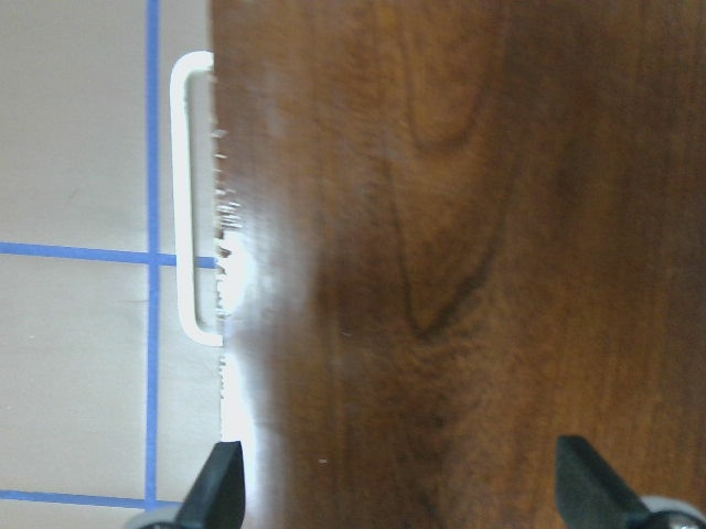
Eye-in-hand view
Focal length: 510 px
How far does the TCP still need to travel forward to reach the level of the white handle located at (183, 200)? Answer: Around 30.3 cm.
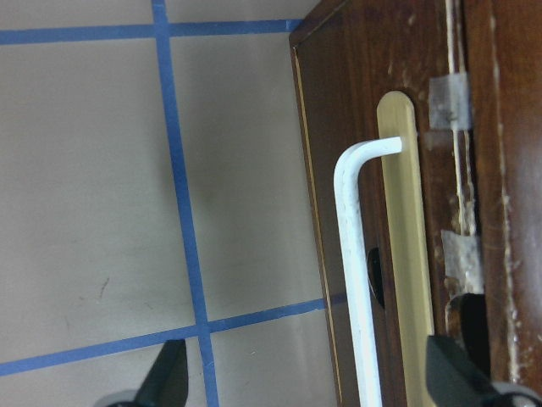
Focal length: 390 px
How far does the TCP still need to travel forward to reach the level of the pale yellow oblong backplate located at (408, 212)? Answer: Around 3.4 cm.
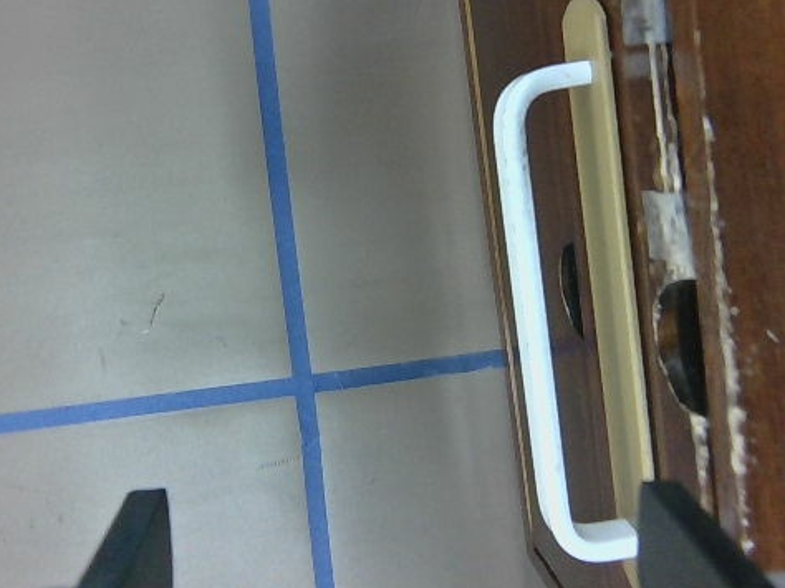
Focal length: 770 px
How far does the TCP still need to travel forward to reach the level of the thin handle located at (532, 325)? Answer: Around 10.2 cm.
